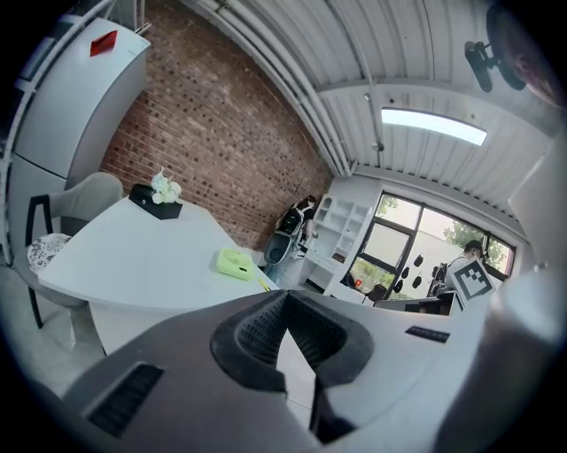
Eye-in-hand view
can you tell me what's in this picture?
a tilted wide-angle view from a gripper of a room with a white table holding a bright yellow-green item and a black box, a grey chair, a brick wall, white shelves and a couple of people near the back.
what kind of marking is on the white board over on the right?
a black and white square marker pattern
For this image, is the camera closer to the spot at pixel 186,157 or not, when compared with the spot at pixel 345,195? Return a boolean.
True
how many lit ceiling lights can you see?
just one
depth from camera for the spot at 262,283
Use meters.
Approximately 0.44 m
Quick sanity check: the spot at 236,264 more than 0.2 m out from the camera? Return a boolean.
True
